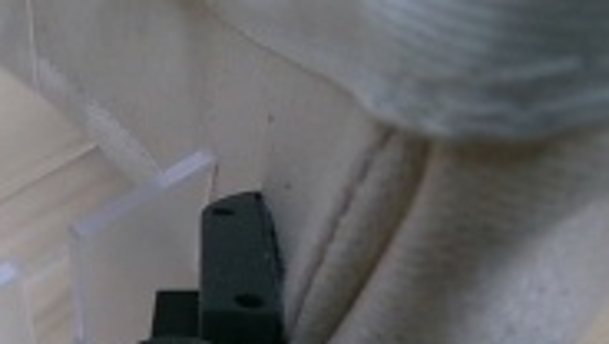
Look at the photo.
Is the surface at column 230, row 167 in front of the fabric at column 561, row 243, as seen from the camera? Reply YES or NO. NO.
Does the gap between the lens and the surface at column 157, row 153 exceed 38 centimetres? Reply YES or NO. NO.
Can you measure the fabric at column 561, row 243 to the surface at column 230, row 167? A rough figure will do. Say it as you would aloud. Six centimetres.
How far is the surface at column 517, row 249 from me, looking through this camera? A rough figure will do. Say it as you would aloud. Seven centimetres.
How far is the surface at column 461, row 229 from me, looking through this camera? A rough figure will do. Say it as you would aloud. Six centimetres.
Compared with the surface at column 114, row 259, is the surface at column 488, row 24 farther from the camera? Reply YES or NO. NO.
